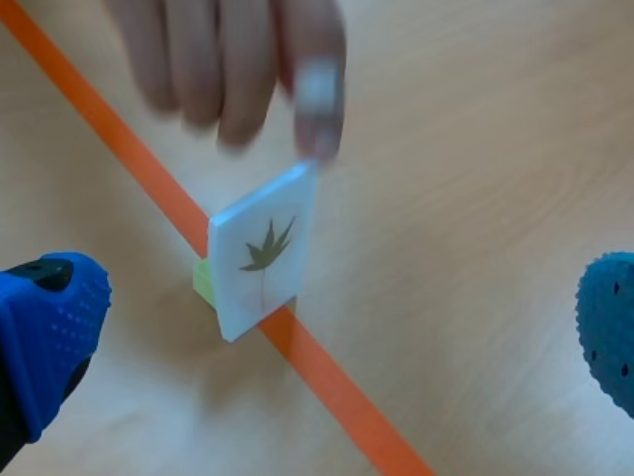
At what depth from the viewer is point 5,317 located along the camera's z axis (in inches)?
3.29

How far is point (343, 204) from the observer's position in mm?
362

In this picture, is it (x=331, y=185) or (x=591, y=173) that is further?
(x=591, y=173)

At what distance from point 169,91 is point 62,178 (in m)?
0.14

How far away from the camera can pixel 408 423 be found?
0.28m

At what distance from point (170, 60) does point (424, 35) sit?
317mm

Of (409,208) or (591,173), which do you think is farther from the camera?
(591,173)

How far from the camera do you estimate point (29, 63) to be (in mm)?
386

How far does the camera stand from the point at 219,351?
0.29 m

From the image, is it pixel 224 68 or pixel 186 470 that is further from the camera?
pixel 186 470

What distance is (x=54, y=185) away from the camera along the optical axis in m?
0.33

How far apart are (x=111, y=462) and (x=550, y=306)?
0.803 feet

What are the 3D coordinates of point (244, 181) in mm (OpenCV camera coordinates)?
(-44, -34, 358)

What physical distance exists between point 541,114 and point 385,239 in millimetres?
186

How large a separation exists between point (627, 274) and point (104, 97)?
35.1 cm

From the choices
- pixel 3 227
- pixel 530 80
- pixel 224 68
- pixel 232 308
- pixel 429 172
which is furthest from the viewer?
pixel 530 80

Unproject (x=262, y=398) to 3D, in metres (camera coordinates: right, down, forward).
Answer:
(-0.026, 0.075, 0.279)

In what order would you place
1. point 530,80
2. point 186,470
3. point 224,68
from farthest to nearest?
point 530,80 → point 186,470 → point 224,68

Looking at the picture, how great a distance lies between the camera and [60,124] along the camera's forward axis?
35.9 centimetres

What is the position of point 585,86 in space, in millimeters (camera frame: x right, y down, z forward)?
(212, -120, 484)

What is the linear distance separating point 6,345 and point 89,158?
0.931ft

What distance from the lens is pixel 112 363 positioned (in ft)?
0.90

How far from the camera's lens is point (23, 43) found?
397mm
